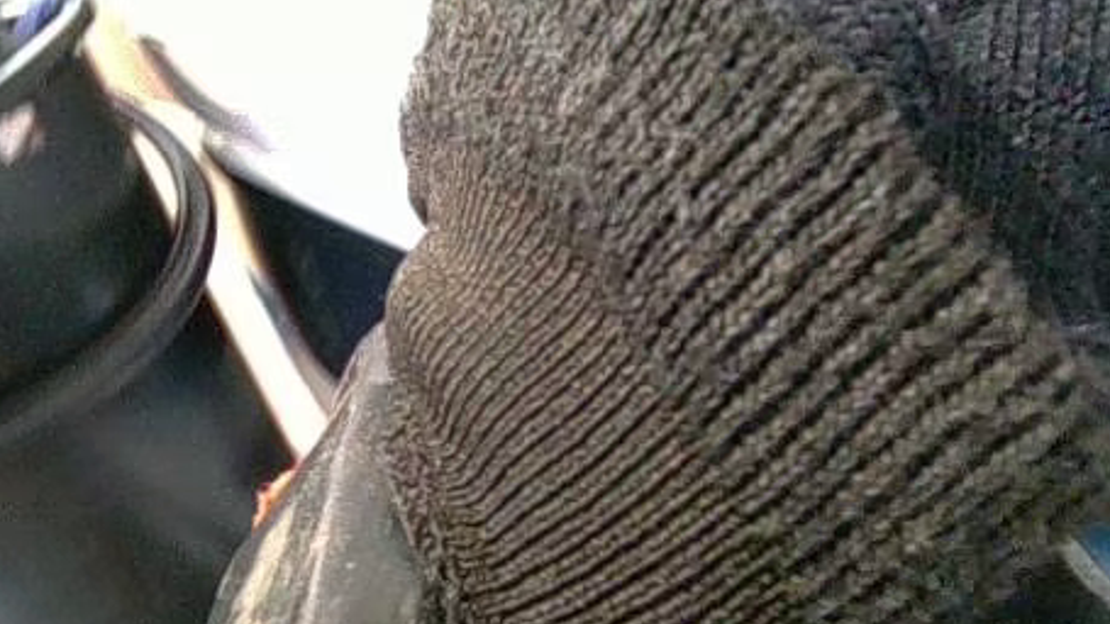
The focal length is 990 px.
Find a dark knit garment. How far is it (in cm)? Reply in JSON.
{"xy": [742, 430], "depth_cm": 5.5}
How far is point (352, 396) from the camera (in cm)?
7.1
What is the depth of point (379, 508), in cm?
6.4
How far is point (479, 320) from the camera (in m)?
0.063
